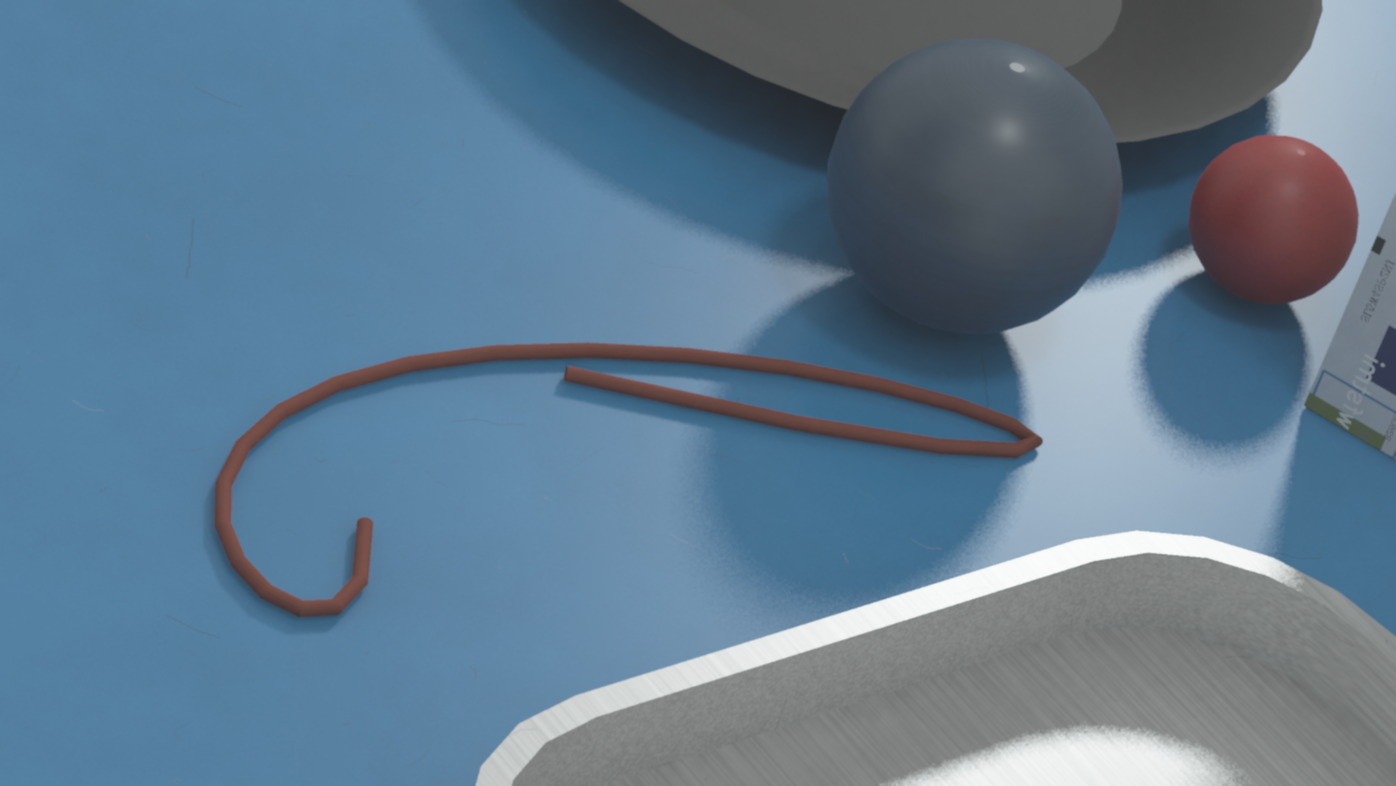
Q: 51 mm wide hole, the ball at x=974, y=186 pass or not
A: Nope.
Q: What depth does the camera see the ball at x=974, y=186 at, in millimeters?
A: 1028 mm.
